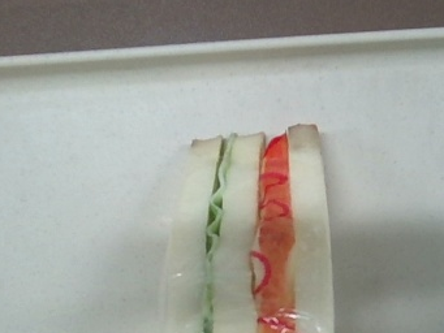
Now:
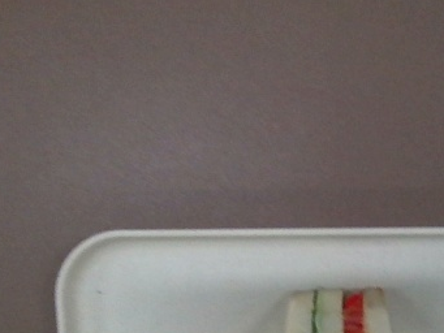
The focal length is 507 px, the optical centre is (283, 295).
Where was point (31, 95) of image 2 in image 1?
out of view
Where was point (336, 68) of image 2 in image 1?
out of view
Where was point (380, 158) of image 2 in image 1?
out of view
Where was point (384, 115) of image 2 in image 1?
out of view
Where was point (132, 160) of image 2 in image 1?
out of view
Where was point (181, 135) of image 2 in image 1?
out of view
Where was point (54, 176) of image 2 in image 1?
out of view
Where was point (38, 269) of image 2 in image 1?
out of view
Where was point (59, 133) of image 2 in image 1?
out of view
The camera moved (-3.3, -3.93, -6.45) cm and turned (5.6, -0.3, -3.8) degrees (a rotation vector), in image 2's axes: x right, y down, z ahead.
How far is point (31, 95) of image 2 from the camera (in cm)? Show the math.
Same point in image 1: out of view, so can't triangulate
Depth ≈ 24.8 cm
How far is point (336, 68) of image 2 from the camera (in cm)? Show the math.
Same point in image 1: out of view, so can't triangulate
Depth ≈ 24.7 cm
